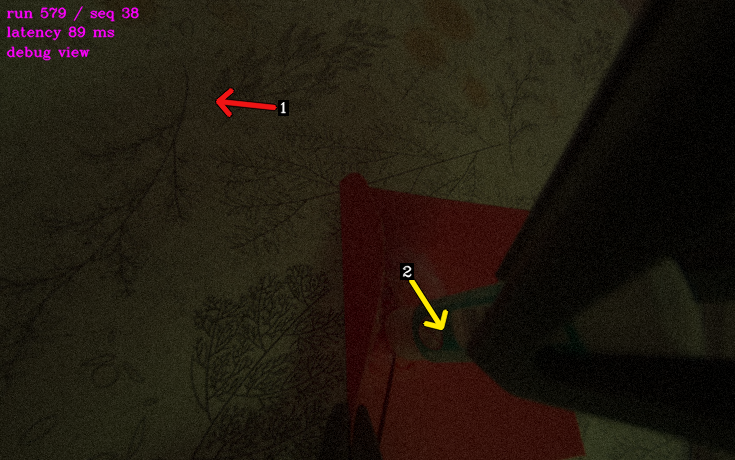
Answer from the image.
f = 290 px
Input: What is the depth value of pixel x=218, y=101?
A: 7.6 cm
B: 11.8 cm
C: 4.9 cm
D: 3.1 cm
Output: B
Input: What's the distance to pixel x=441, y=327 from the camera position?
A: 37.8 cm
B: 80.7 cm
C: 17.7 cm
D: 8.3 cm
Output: D
